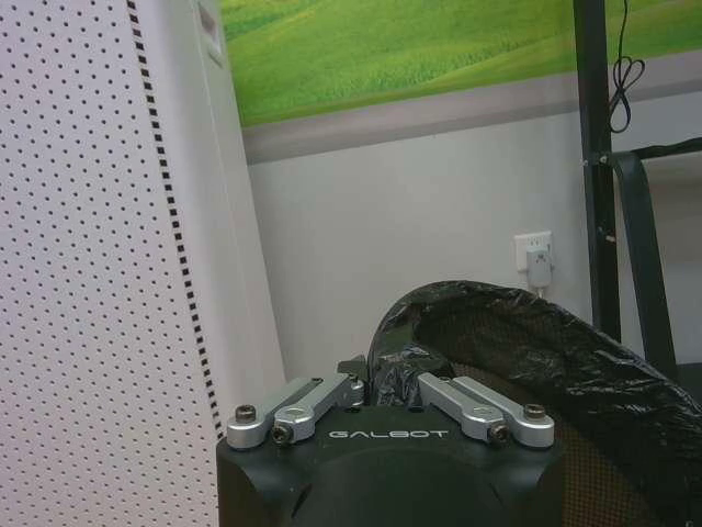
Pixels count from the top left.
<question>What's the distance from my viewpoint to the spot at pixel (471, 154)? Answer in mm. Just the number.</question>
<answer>972</answer>
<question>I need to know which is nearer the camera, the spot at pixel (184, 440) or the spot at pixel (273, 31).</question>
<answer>spot at pixel (184, 440)</answer>
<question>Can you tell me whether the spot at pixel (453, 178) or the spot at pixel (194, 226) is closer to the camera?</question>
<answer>spot at pixel (194, 226)</answer>
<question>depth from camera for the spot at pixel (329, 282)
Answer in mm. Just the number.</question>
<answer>1040</answer>
